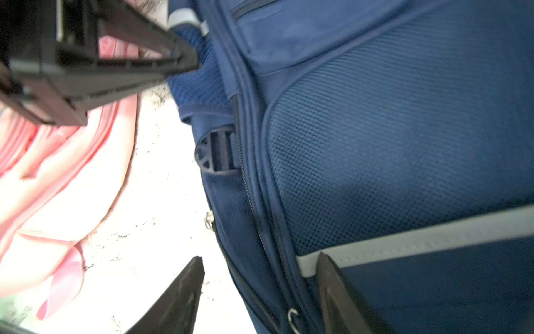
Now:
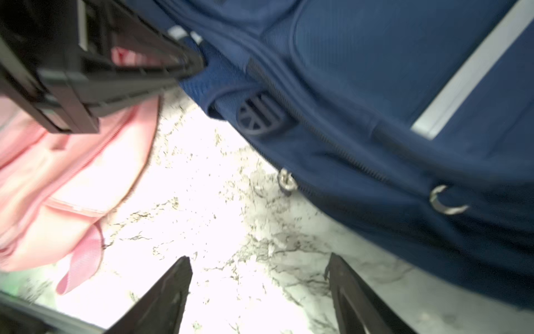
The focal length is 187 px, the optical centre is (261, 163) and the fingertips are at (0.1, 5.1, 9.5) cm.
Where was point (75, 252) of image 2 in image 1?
[55, 276]
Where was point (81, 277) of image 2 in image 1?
[63, 301]
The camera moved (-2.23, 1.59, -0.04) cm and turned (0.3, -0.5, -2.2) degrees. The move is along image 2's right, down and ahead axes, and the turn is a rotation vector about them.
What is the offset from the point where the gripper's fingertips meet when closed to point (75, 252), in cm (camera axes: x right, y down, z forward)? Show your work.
Same point in image 1: (55, 276)
Lens distortion: small
Corrected for the turn = (55, 276) rotated by (-0.3, 0.5, 2.2) degrees = (54, 268)
Disparity in x = 54 − 75 = -21 px
Pixels from centre = 54 − 261 = -207 px
Depth = (focal length × move right − pixels from centre × move ahead) / disparity = (187 × (-2.23) − (-207) × (-0.04)) / (-21) = (-417.01 − 8.28) / (-21) = -425.29 / (-21) = 20.3 cm
Right of the camera ≈ -20.2 cm
Down from the camera ≈ 9.0 cm
From the fingertips = (right, down, depth) − fingertips = (-20.2, 9.0, 20.3) − (0.1, 5.1, 9.5) = (-20.3, 3.9, 10.8) cm
Between the fingers? no
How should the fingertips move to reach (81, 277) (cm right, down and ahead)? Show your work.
Same point in image 1: (63, 301)
Lens distortion: small
Corrected for the turn = (63, 301) rotated by (-0.3, 0.5, 2.2) degrees = (61, 294)
Disparity in x = 61 − 81 = -20 px
Pixels from centre = 61 − 261 = -200 px
Depth = (focal length × move right − pixels from centre × move ahead) / disparity = (187 × (-2.23) − (-200) × (-0.04)) / (-20) = (-417.01 − 8) / (-20) = -425.01 / (-20) = 21.3 cm
Right of the camera ≈ -20.5 cm
Down from the camera ≈ 12.2 cm
From the fingertips = (right, down, depth) − fingertips = (-20.5, 12.2, 21.3) − (0.1, 5.1, 9.5) = (-20.6, 7.1, 11.8) cm
Between the fingers? no
